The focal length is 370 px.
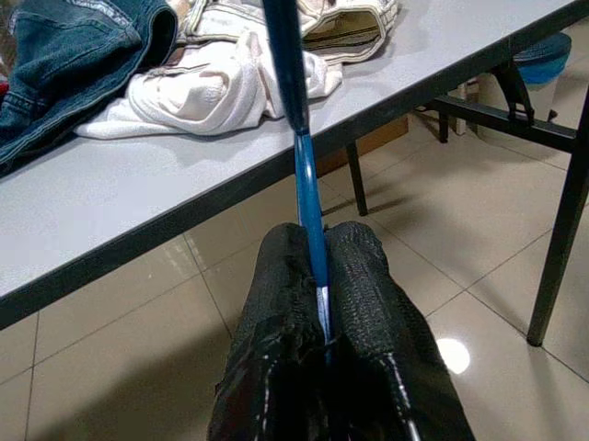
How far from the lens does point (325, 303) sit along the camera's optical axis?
0.229 feet

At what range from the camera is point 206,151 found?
8.57 inches

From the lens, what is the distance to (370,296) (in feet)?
0.207

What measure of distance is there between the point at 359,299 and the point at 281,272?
1.6 centimetres

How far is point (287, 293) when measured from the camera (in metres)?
0.065

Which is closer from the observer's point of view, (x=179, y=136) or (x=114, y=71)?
(x=179, y=136)

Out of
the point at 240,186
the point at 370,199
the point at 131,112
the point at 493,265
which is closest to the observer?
the point at 240,186

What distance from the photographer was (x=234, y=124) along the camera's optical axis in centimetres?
22.2

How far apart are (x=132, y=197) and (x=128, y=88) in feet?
0.401

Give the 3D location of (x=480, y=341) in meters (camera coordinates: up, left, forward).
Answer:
(-0.285, -0.418, 0.831)

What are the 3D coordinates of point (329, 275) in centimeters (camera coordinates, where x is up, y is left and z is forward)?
(-1.2, -0.7, 7.5)

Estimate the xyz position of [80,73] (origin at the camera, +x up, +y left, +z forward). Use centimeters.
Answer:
(11.7, 17.8, 30.6)

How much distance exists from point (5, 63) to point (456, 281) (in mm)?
971

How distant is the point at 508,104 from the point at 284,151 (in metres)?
0.521

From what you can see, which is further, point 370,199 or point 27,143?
point 370,199

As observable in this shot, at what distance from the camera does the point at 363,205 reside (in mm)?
1223

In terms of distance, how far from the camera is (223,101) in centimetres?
21.5

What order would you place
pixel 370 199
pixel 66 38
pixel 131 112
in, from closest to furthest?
pixel 131 112 → pixel 66 38 → pixel 370 199

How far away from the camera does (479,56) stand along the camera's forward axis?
0.235 meters

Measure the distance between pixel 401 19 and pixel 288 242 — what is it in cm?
29.1

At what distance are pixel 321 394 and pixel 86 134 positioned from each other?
28.5cm

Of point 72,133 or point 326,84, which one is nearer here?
point 326,84

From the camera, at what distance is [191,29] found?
303 millimetres
